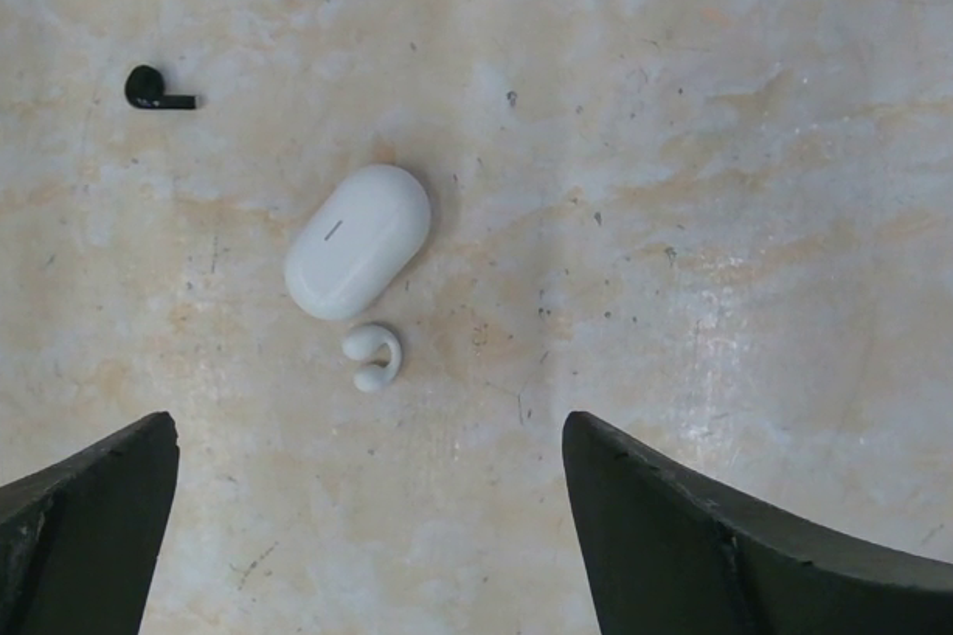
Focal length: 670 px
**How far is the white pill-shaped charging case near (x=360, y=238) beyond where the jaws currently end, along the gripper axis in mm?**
111 millimeters

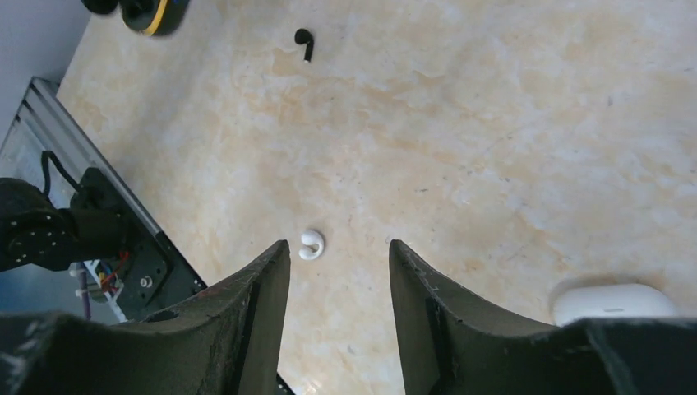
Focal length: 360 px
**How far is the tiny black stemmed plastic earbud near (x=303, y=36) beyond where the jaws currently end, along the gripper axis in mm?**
256 millimeters

